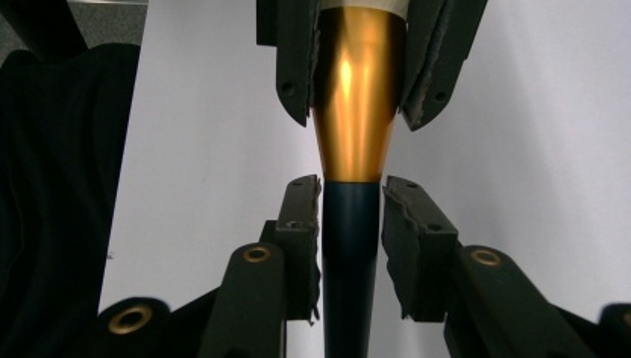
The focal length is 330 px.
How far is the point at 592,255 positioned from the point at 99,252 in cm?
32.3

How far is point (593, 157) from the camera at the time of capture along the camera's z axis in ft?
0.66

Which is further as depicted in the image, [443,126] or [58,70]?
[58,70]

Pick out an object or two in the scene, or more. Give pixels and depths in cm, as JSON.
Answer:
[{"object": "dark blue handle", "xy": [349, 261], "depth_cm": 8.1}]

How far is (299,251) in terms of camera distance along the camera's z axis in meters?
0.07

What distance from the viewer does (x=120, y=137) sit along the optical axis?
0.28 meters

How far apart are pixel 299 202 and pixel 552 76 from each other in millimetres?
229

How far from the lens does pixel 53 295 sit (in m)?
0.23

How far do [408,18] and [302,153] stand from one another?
0.12 metres

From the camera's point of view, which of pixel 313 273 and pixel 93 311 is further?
pixel 93 311

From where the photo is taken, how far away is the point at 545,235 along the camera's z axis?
0.591ft

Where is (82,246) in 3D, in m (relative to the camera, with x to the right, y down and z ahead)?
(-0.174, 0.051, 0.247)

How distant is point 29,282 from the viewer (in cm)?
23.1

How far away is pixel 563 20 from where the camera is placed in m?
0.24

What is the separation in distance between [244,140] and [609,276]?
21.2 cm

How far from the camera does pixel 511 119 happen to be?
0.21 metres

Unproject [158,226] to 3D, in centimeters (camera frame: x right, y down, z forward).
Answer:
(-8.1, 2.5, 17.0)

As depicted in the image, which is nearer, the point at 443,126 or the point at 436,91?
the point at 436,91
